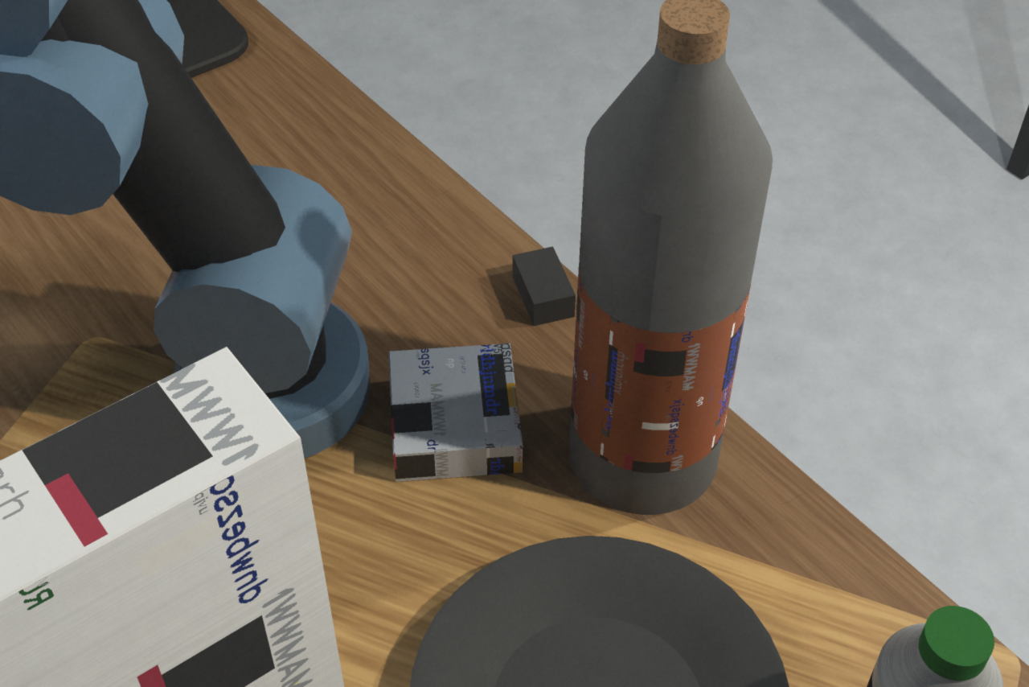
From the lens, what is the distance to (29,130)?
659 mm

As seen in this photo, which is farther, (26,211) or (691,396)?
(26,211)

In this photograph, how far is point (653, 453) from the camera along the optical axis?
2.533 feet

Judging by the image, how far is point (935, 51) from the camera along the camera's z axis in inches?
94.89

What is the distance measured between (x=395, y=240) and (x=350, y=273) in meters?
0.04

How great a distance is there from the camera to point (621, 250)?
2.200 feet

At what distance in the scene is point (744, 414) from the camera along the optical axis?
6.184 feet

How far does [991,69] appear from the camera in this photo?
2.38 metres

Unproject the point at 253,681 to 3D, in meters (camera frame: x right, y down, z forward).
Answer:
(-0.102, 0.132, 0.559)

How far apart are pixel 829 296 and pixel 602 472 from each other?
51.12 inches

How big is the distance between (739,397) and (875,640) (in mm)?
1151

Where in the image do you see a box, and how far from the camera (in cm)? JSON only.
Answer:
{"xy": [454, 413], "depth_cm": 82.9}

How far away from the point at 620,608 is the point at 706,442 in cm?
10.2

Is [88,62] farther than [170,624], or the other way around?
[88,62]

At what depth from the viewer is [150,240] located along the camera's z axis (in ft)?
2.48

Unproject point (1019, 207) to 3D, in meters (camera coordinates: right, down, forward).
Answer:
(0.763, -0.206, 2.154)

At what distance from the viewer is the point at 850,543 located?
2.634ft
